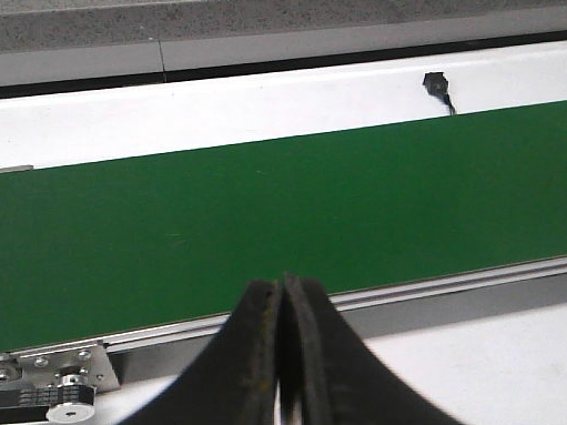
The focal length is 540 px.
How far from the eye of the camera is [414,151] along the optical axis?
434 millimetres

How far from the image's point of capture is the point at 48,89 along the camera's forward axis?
0.576 m

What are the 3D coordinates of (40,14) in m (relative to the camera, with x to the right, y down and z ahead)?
(-0.226, -0.183, 0.501)

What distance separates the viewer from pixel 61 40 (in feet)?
1.728

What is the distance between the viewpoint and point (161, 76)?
591mm

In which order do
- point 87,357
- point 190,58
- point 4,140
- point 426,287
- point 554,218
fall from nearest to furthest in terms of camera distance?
point 87,357
point 426,287
point 554,218
point 4,140
point 190,58

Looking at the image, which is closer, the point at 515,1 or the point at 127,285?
the point at 127,285

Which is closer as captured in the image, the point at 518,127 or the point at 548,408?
the point at 548,408

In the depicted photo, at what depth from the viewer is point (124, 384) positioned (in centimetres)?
38.3

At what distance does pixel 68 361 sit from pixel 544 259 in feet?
1.030

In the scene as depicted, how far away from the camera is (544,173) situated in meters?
0.420

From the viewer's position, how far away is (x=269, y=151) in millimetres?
430

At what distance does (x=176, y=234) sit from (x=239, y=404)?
0.316 m

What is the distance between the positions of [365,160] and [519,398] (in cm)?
20.0

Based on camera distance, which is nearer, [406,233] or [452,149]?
[406,233]

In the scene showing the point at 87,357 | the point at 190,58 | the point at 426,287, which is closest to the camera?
the point at 87,357

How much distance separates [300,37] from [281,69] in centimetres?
4.5

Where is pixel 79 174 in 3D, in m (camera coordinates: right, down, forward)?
(-0.154, -0.029, 0.411)

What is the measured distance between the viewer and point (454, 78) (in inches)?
23.85

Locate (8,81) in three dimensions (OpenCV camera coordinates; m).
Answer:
(-0.285, -0.136, 0.563)

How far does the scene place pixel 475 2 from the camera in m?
0.577

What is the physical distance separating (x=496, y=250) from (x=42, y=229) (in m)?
0.312

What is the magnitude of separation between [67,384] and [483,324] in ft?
0.967
